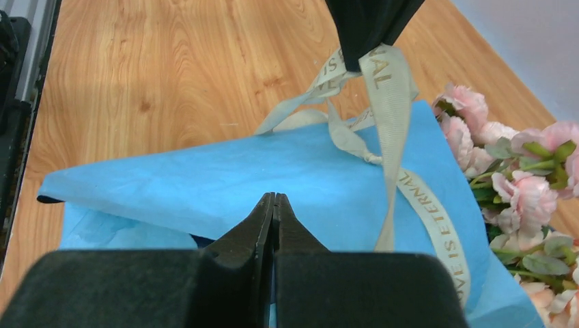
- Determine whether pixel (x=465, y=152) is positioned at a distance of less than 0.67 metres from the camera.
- Yes.
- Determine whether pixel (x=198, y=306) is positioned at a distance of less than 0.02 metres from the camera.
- No.
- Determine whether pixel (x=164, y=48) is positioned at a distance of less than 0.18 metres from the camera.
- No.
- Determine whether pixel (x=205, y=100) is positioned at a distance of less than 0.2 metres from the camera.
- No.
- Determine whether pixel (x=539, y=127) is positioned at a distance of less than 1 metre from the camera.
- Yes.
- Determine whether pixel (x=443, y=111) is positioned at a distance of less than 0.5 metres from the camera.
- Yes.
